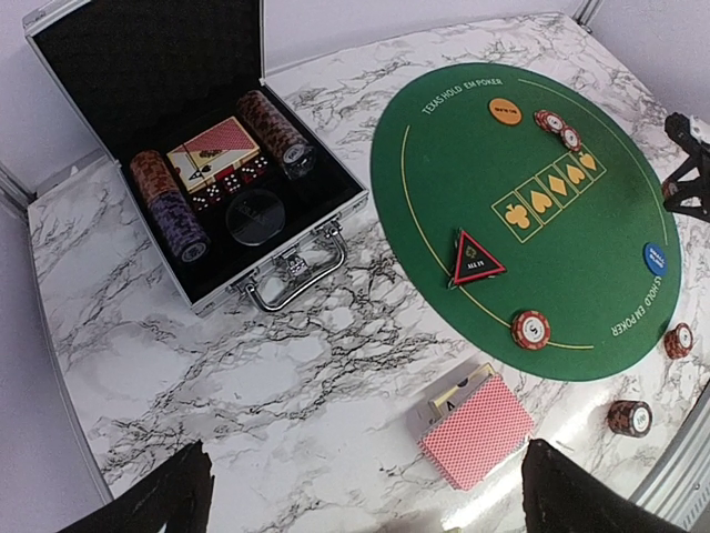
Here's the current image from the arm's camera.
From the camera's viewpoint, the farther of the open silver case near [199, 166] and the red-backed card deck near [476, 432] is the open silver case.
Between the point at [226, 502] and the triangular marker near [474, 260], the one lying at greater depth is the triangular marker near [474, 260].
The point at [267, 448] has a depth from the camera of 30 centimeters.
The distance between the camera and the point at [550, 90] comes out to 51 centimeters.
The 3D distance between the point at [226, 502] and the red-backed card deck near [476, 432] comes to 23 centimeters.
